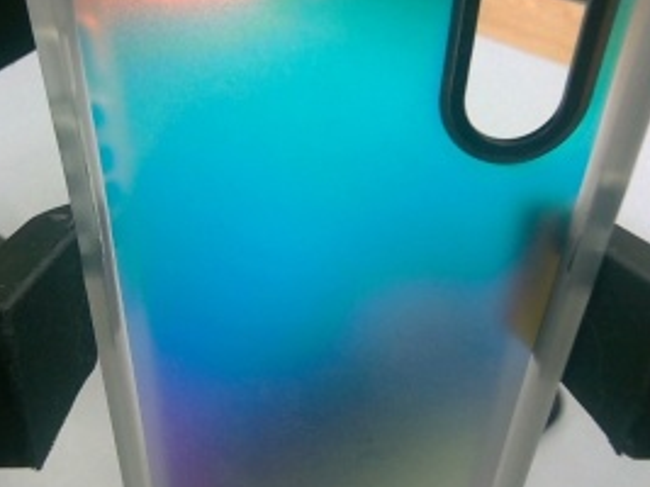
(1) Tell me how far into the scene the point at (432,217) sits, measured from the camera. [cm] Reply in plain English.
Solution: The point at (432,217) sits 7.4 centimetres from the camera.
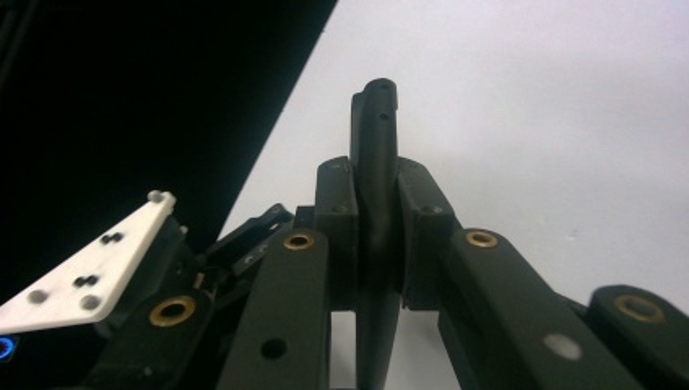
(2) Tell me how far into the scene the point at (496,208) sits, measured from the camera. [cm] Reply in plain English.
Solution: The point at (496,208) sits 23.5 centimetres from the camera.
